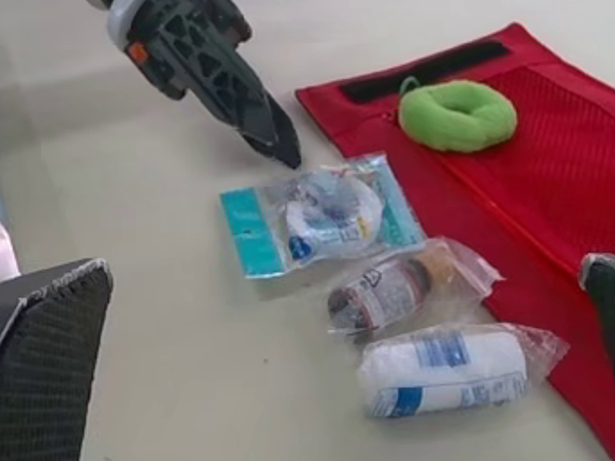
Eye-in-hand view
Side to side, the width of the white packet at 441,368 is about 3.6 cm.
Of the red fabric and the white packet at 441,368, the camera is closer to the white packet.
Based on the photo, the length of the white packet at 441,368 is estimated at 9.1 cm.
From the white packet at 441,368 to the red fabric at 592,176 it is 16.4 cm.
